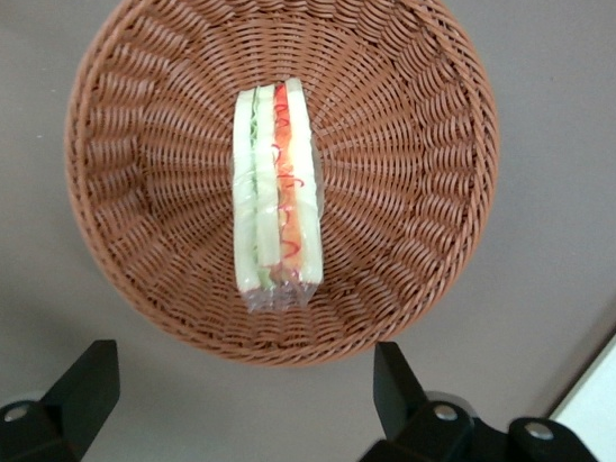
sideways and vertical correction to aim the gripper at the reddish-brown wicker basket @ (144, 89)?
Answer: left by 8.9 centimeters and up by 11.2 centimeters
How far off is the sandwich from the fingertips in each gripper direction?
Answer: right by 1.1 centimeters, up by 4.4 centimeters and forward by 8.9 centimeters
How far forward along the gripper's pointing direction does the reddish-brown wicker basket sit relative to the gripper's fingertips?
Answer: 18.0 centimeters
